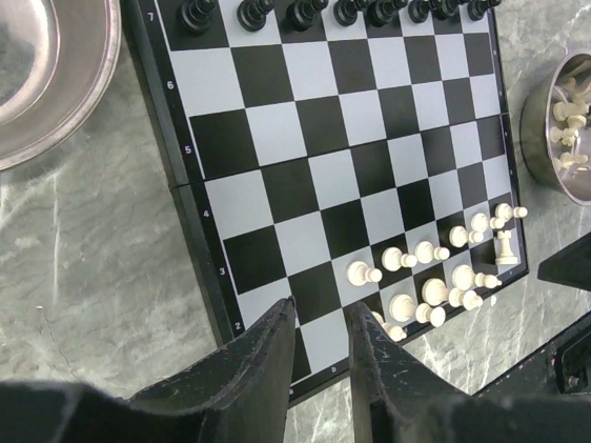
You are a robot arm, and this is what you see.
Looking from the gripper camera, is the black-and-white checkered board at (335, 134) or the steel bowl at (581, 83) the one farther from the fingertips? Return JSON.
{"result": "steel bowl"}
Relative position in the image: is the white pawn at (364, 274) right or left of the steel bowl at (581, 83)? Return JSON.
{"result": "left"}
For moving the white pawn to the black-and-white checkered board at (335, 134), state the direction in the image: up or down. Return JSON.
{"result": "up"}
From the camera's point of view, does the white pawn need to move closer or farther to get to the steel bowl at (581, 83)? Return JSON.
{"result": "farther"}
